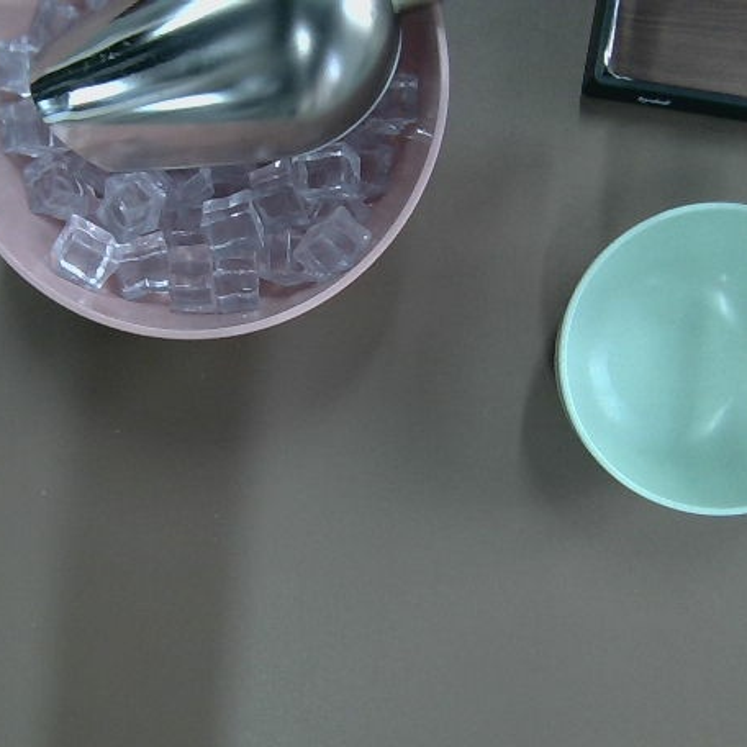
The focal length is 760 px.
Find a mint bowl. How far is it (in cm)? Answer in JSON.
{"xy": [695, 361], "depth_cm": 37.7}
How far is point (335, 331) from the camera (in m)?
0.392
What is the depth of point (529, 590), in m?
0.387
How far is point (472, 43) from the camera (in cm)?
39.2
